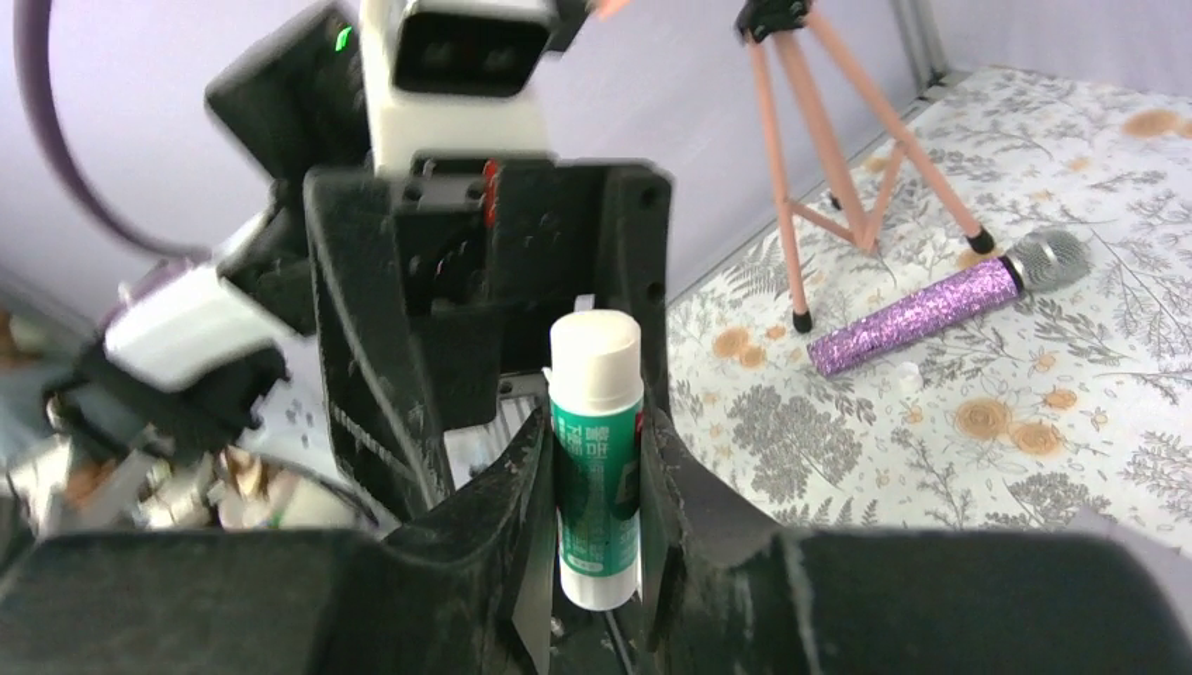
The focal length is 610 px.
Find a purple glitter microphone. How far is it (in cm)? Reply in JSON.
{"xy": [1045, 260], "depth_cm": 50.6}
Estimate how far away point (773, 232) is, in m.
0.793
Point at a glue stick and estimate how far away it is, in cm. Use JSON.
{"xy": [593, 376], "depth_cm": 11.4}
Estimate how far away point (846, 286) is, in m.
0.668
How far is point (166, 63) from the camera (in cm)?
59.2
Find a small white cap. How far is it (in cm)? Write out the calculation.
Position in the image: (598, 333)
Opposite edges: (596, 310), (596, 414)
Apparent size = 414 - 310 = 104 px
Real size ~ 2.1 cm
Distance from the camera = focal length * real size / apparent size = 610 * 2.1 / 104 = 12.3 cm
